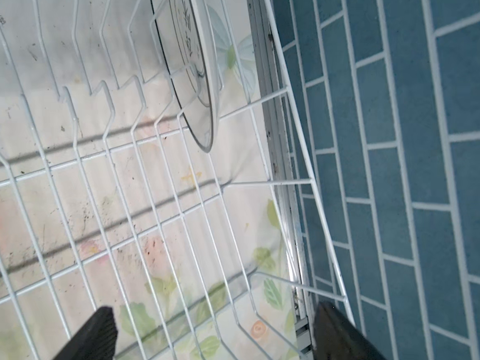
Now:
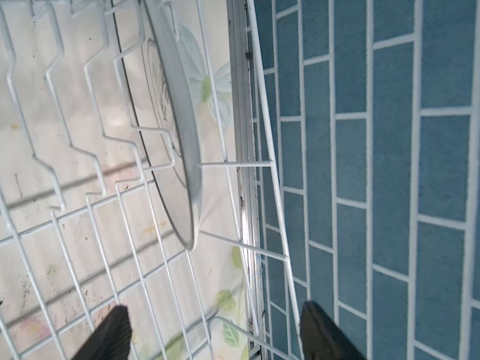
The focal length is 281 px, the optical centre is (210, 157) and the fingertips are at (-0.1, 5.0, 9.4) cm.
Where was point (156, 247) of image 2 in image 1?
[194, 194]
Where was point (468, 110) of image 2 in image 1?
out of view
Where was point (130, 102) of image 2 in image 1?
[165, 64]
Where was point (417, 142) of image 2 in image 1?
[436, 63]
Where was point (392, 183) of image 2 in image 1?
[419, 112]
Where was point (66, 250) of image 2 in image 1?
[118, 183]
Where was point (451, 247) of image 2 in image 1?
out of view
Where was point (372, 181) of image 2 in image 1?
[399, 116]
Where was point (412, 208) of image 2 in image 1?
[442, 131]
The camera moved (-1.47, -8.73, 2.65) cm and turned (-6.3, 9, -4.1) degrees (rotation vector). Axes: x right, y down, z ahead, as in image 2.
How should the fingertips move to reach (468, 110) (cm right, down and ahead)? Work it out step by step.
In image 1: out of view, so can't triangulate
Depth ≈ 23.1 cm
Right of the camera ≈ 21.1 cm
Down from the camera ≈ -3.7 cm
Offset = (right, down, depth) − fingertips = (21.1, -3.7, 23.1) − (-0.1, 5.0, 9.4) = (21.2, -8.7, 13.7) cm
Between the fingers? no
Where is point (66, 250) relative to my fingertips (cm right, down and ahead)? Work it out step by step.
In image 1: (118, 183)
Lens distortion: small
With the camera's turn undone = (118, 183) rotated by (6.3, -9, 4.1) degrees = (66, 144)
Disparity in y = 144 − 250 = -106 px
Pixels from centre = 144 − 157 = -13 px
Depth = (focal length × move down − pixels from centre × move ahead) ÷ disparity = (281 × (-8.73) − (-13) × 2.65) ÷ (-106) = (-2453.13 − (-34.45)) ÷ (-106) = -2418.68 ÷ (-106) = 22.8 cm
Right of the camera ≈ -11.8 cm
Down from the camera ≈ 7.0 cm
Offset = (right, down, depth) − fingertips = (-11.8, 7.0, 22.8) − (-0.1, 5.0, 9.4) = (-11.7, 2.0, 13.4) cm
Between the fingers? no
